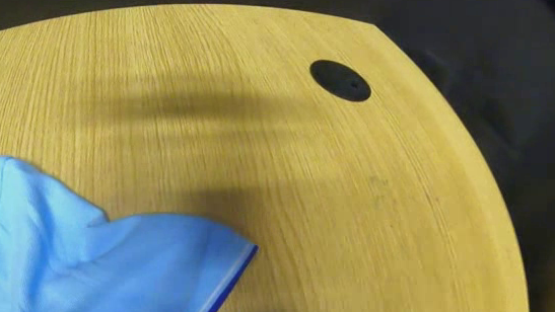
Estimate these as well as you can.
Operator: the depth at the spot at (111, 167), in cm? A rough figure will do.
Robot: It's about 15 cm away.
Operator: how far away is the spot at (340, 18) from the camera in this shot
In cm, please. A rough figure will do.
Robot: 33 cm from the camera.
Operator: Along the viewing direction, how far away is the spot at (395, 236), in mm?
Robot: I'd estimate 179 mm.
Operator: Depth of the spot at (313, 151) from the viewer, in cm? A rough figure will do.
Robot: I'd estimate 19 cm.
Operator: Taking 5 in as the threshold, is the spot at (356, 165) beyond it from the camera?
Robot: Yes
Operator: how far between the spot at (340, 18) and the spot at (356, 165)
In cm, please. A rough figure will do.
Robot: ~22 cm
